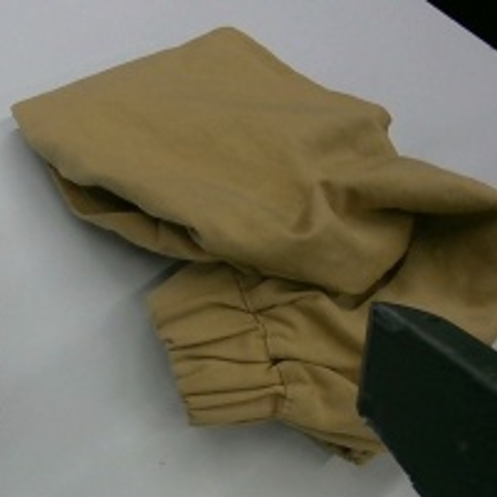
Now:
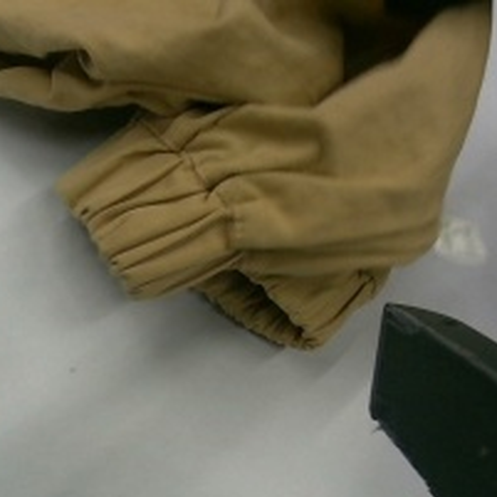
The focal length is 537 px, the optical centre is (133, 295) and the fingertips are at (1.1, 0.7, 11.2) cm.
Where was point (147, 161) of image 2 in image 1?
[228, 313]
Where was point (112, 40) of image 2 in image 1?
[220, 228]
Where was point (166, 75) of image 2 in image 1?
[262, 261]
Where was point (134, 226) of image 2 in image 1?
[207, 378]
